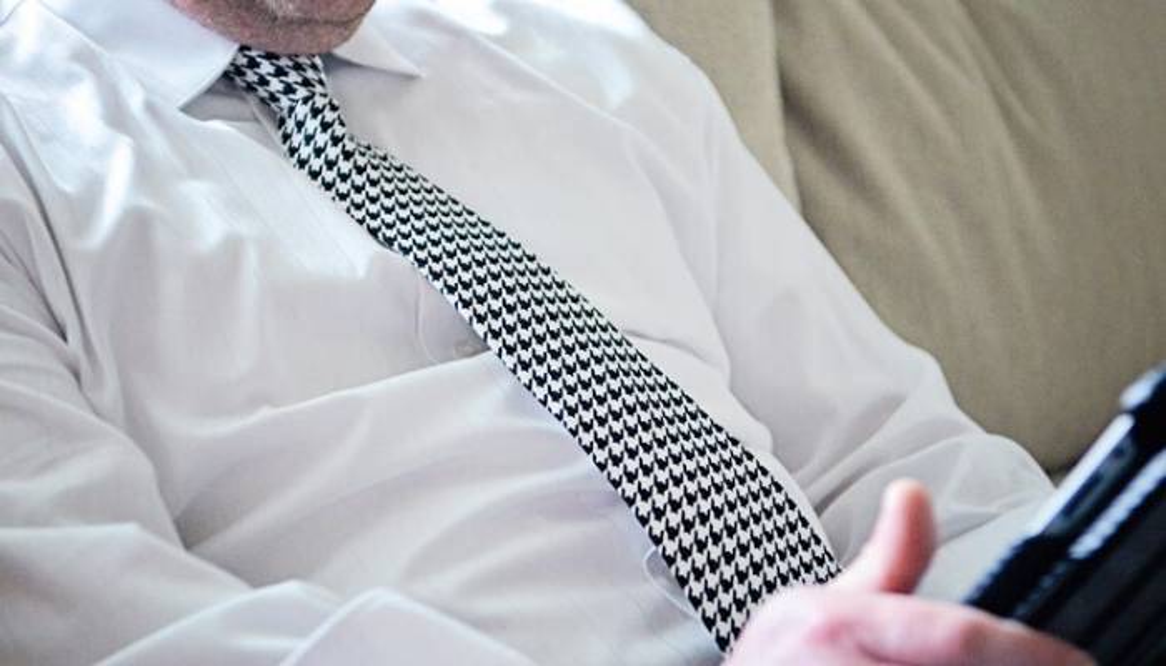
(1) How long do you think the tie knot is? Reply in plain English.
Solution: Around 0.06 m, longest side.
(2) What's the as-the-crow-flies distance from the tie knot at (279,77) to the houndstooth tie at (567,362)? Reply in plain English.
Solution: Looks like 0.24 m.
